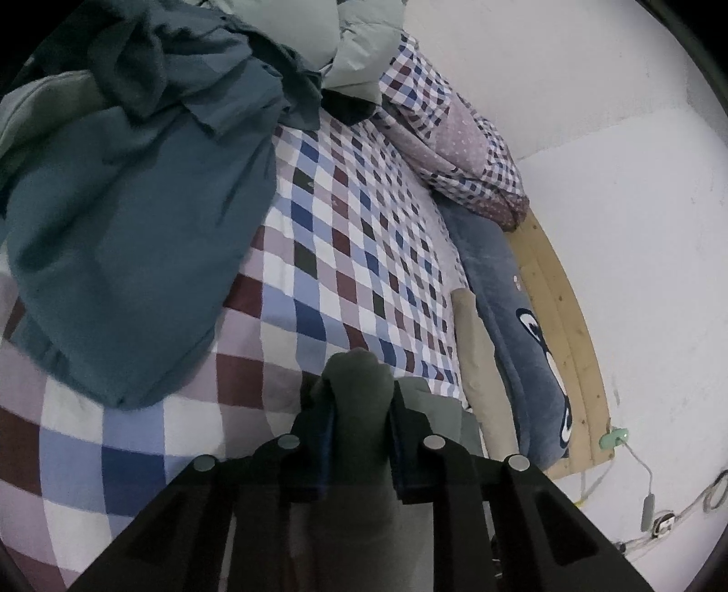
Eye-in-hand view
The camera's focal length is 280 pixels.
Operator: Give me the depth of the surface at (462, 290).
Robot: Close to 0.516 metres.
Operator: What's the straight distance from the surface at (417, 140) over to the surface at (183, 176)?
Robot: Best guess: 0.676 metres.
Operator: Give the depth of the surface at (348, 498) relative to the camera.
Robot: Close to 0.084 metres.
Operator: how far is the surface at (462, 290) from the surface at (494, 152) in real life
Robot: Roughly 0.622 metres.
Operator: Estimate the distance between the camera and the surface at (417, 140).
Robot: About 0.618 metres.
